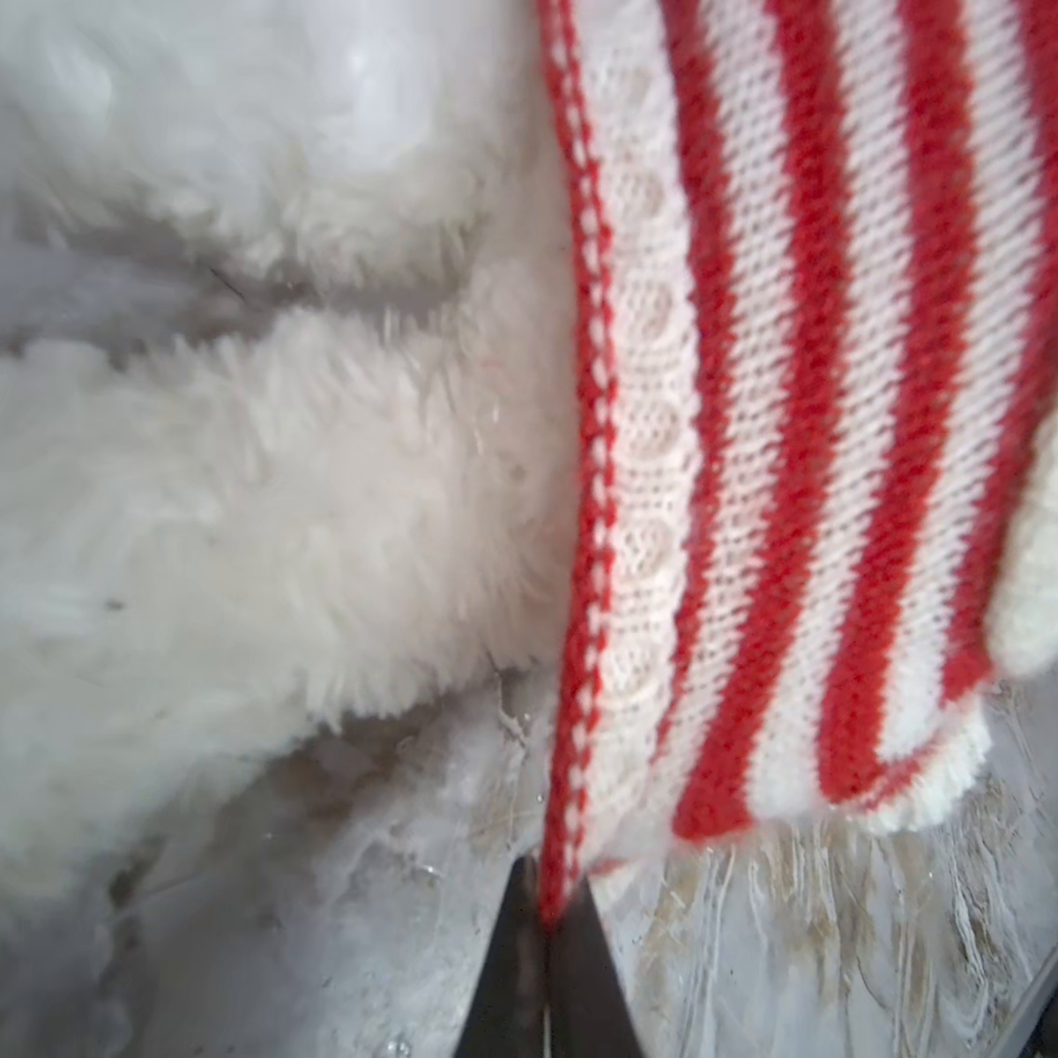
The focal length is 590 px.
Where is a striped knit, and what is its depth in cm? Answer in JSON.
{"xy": [828, 163], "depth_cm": 7.6}
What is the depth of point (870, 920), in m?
0.222
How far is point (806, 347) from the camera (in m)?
0.080
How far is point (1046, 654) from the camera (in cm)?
9.7
